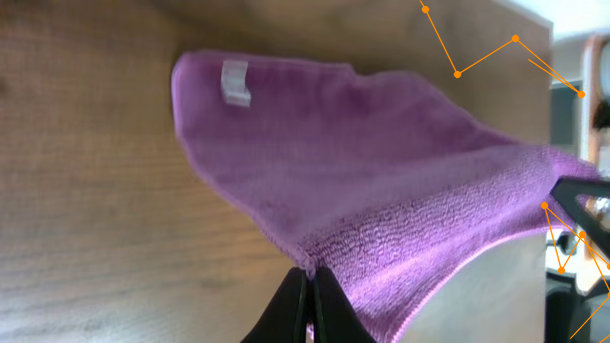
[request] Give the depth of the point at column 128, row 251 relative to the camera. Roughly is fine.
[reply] The camera sees the point at column 128, row 251 at a depth of 225 millimetres.
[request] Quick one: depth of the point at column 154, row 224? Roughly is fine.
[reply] Measured from the camera, the point at column 154, row 224 is 234 millimetres away.
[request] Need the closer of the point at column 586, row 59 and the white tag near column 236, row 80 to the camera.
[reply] Between the point at column 586, row 59 and the white tag near column 236, row 80, the one more in the foreground is the white tag near column 236, row 80.
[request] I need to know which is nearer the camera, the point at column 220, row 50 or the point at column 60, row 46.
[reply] In the depth comparison of the point at column 220, row 50 and the point at column 60, row 46, the closer one is the point at column 60, row 46.
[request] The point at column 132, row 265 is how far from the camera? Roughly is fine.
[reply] In this image, the depth of the point at column 132, row 265 is roughly 227 millimetres.
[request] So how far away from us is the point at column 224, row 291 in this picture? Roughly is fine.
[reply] Relative to the camera, the point at column 224, row 291 sits at a depth of 271 millimetres.
